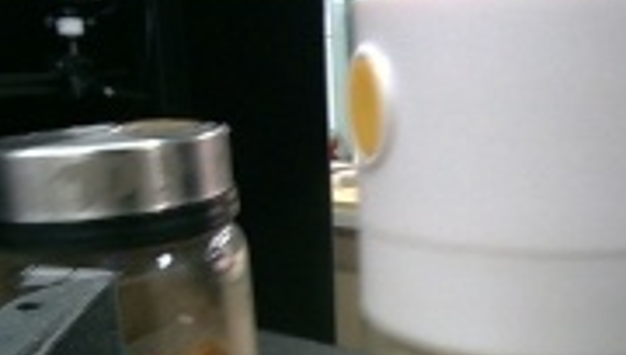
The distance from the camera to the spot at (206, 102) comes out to 1.44 m.
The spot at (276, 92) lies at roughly 1.40 m from the camera.
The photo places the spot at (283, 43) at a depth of 1.39 m.
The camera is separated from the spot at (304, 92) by 1.39 m.
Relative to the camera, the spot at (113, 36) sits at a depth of 1.38 m.
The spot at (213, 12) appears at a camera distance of 1.41 m.
